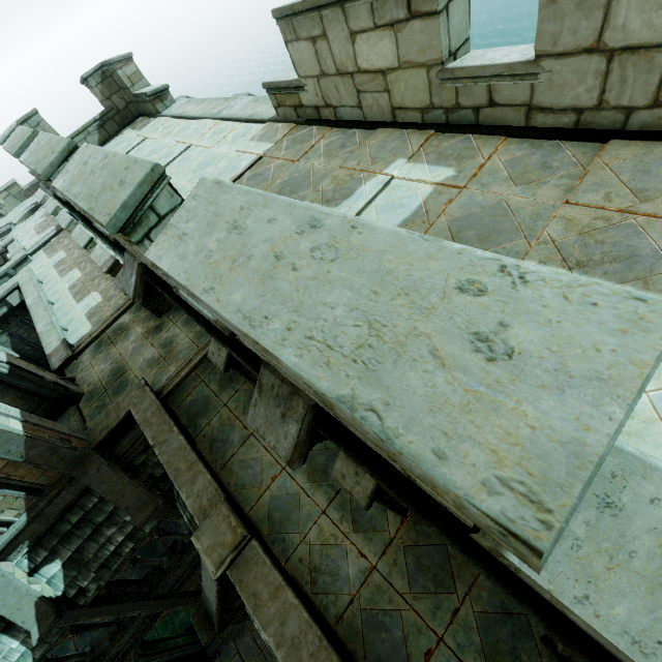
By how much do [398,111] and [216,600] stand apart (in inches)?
344

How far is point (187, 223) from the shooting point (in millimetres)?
1865

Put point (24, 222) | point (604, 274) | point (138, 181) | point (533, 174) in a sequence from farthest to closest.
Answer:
point (24, 222), point (533, 174), point (138, 181), point (604, 274)

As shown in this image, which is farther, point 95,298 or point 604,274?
point 95,298

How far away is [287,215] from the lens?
1.46 metres

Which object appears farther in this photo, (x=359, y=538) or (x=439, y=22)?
(x=359, y=538)

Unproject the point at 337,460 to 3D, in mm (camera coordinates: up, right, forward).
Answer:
(-1688, 87, 4305)

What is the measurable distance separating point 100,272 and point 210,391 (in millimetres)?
11645

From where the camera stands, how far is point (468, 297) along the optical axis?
93 cm

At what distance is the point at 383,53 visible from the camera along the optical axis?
12.2 feet

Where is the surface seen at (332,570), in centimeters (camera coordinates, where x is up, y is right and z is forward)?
(-429, 3, 593)

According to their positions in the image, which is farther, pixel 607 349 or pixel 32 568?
pixel 32 568

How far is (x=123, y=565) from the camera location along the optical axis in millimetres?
9711

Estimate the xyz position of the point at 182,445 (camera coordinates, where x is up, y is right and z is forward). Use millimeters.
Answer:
(-2686, -3488, 7777)

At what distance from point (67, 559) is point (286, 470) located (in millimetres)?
6949

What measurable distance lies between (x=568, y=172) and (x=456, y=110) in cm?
148

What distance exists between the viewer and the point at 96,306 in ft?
48.1

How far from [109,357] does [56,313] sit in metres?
6.37

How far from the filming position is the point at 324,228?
1.32 m

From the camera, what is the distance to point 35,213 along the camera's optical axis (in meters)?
25.2

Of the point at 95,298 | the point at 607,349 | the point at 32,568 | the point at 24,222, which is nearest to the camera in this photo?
the point at 607,349

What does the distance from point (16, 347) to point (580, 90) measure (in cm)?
2685

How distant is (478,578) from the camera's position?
17.0 ft
